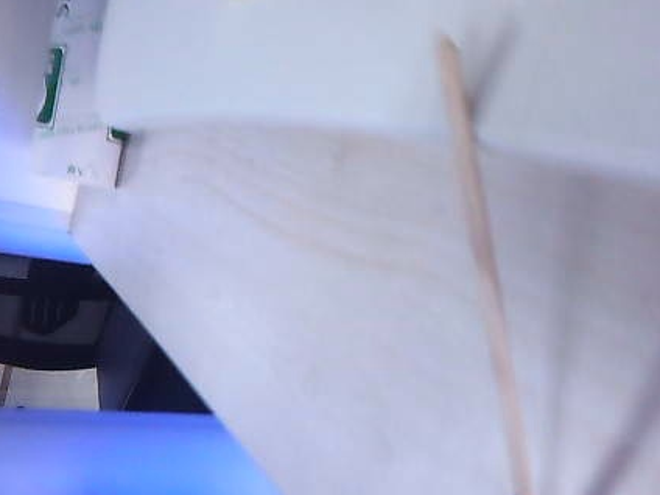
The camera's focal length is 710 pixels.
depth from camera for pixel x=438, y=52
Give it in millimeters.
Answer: 169 millimeters
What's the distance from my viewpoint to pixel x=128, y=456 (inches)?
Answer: 28.7 inches
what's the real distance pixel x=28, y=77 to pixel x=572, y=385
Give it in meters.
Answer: 0.564 meters
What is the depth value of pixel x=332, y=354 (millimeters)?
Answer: 290 millimeters
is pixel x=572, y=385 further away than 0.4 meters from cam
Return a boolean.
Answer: false
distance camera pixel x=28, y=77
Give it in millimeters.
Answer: 611 millimeters
